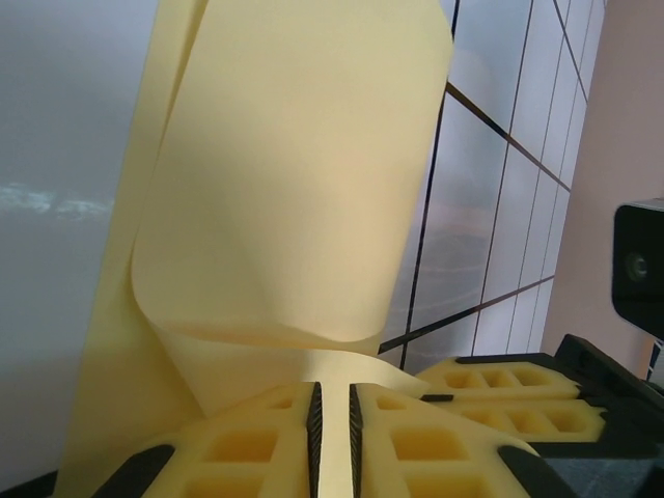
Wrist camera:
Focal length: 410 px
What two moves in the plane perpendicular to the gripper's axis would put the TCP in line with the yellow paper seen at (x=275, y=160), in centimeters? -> left by 1.4 cm and up by 5.0 cm
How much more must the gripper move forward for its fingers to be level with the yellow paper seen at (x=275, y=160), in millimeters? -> 21 mm
